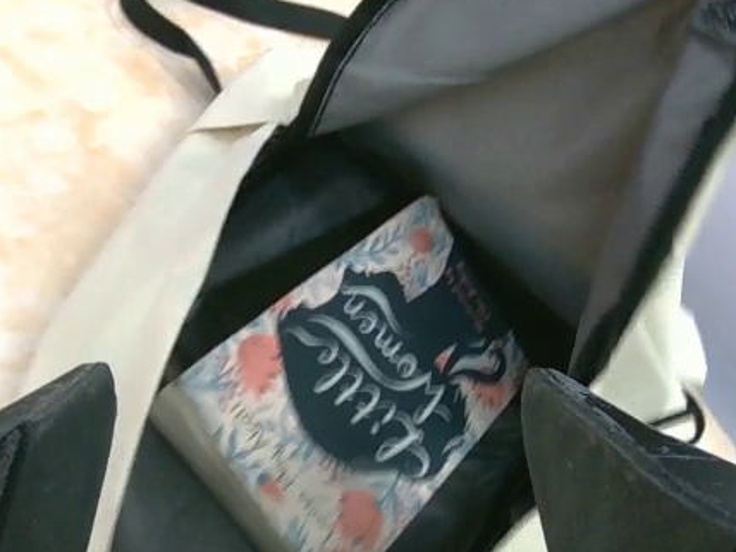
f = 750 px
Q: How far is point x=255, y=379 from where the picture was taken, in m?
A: 0.343 m
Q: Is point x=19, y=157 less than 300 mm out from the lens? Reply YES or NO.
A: NO
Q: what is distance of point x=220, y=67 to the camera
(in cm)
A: 54.8 cm
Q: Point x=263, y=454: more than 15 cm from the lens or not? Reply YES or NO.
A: YES
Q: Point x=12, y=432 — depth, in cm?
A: 10.0 cm
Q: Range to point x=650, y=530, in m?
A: 0.093 m
